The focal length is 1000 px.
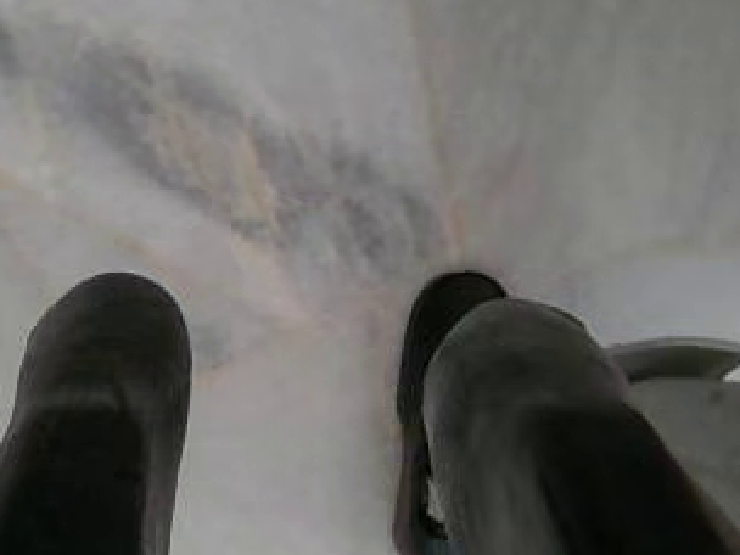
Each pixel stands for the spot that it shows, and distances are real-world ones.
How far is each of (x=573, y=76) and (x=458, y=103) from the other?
0.075 meters

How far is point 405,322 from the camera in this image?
0.654m

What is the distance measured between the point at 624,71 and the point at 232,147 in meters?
0.257

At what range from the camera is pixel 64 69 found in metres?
0.639

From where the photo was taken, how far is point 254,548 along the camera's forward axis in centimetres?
64.8

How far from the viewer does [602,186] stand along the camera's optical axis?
662mm

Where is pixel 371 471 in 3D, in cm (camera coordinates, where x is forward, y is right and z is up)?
(65.2, -0.1, -12.8)

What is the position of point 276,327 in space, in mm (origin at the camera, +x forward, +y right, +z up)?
(648, -63, -33)

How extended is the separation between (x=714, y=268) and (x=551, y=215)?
11.0cm

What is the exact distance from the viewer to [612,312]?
0.663 meters

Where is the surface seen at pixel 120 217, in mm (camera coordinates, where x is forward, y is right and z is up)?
(642, -167, 40)

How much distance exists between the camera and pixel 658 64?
664 mm

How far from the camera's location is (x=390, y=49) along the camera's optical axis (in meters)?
0.652

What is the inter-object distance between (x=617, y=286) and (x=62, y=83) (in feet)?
1.271

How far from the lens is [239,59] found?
0.646m

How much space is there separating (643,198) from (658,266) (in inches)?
1.77

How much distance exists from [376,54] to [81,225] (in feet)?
0.735

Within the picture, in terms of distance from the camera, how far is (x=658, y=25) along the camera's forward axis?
26.14 inches
